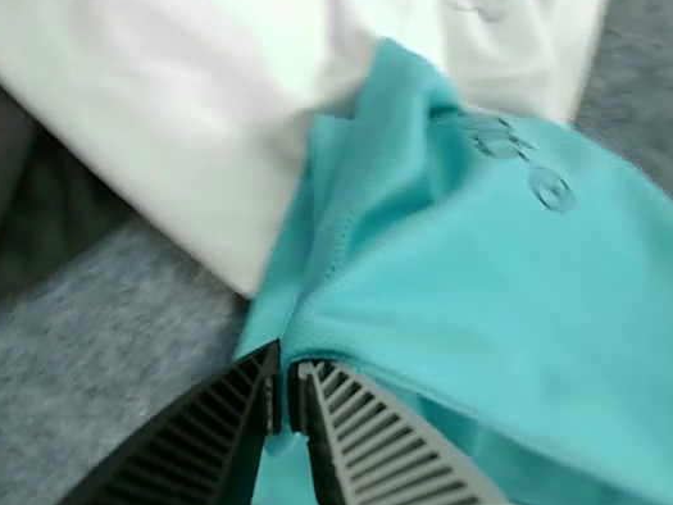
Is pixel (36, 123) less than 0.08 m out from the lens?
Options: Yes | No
No
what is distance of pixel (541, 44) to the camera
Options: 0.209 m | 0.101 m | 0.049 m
0.209 m
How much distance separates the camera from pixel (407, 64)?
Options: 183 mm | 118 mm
183 mm
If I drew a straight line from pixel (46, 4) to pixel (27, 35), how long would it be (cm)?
1.1 cm
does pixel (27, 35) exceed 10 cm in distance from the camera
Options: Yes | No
Yes
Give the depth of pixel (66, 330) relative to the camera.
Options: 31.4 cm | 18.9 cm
18.9 cm
